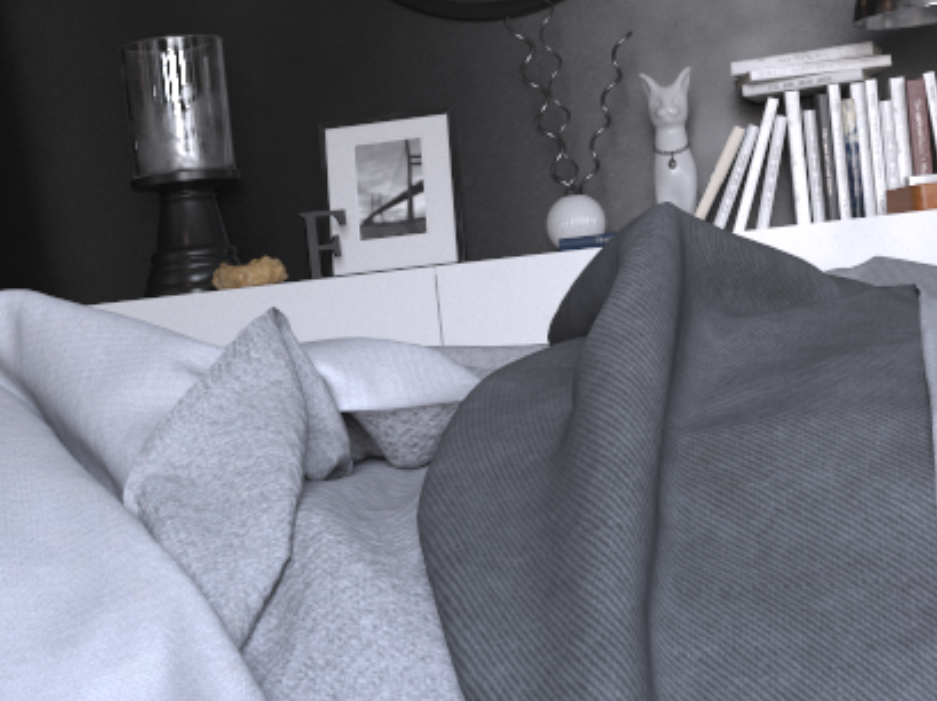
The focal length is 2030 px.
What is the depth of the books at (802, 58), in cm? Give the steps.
Endpoints: (730, 72), (885, 54)
Real size ≈ 35.2 cm
Apparent size = √((885 - 730)² + (72 - 54)²) = 156 px
Depth = focal length · real size / apparent size = 2030 · 35.2 / 156 = 458.1 cm
